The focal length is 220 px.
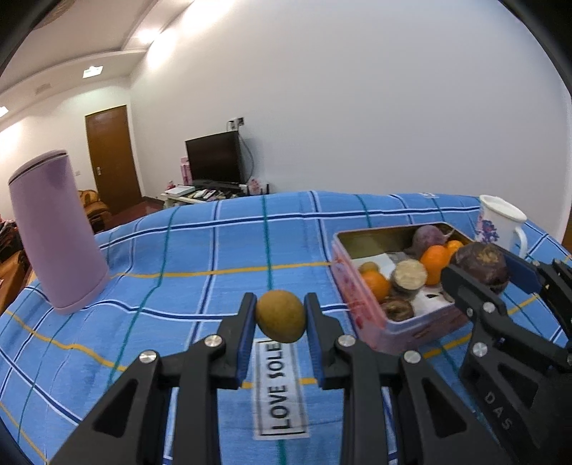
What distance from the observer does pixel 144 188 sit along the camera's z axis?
3.56 metres

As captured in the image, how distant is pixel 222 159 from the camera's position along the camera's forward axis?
5.511 ft

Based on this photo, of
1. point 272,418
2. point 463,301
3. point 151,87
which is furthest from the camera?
point 151,87

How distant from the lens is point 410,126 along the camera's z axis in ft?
2.90

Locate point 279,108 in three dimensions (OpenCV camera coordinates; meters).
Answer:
(-0.006, -0.948, 1.315)

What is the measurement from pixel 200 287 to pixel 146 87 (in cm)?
373.9

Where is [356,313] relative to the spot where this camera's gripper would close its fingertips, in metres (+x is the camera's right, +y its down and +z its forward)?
(0.072, 0.029, 0.059)

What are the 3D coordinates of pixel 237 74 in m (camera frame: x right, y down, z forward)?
(-0.345, -1.380, 1.348)

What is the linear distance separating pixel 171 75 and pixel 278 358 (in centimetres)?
299.9

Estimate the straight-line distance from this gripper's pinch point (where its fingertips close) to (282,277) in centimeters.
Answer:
13.3

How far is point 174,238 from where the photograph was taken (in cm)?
30.6

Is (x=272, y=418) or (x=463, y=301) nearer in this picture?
(x=463, y=301)

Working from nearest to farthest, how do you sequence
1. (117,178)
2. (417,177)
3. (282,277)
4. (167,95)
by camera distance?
(282,277) < (417,177) < (167,95) < (117,178)

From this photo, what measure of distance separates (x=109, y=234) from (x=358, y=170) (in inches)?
49.30

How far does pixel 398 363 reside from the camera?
2.56 inches

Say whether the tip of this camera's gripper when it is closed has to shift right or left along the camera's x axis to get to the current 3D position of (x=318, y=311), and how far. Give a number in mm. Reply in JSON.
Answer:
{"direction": "right", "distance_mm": 18}

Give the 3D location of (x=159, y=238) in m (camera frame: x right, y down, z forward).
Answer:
(-0.189, -0.010, 0.307)

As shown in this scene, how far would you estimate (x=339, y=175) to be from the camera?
1.29m

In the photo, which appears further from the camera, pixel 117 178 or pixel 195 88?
pixel 117 178

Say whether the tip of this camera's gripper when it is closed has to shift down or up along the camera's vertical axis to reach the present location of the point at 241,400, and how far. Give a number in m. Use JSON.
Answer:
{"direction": "down", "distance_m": 0.080}

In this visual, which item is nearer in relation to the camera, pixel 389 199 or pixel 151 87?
pixel 389 199

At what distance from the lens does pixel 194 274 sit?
276 mm

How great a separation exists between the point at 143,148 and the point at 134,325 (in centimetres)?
393.6

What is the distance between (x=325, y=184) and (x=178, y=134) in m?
1.93

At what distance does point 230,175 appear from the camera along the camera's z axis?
170.5cm

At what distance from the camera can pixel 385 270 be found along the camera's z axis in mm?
254
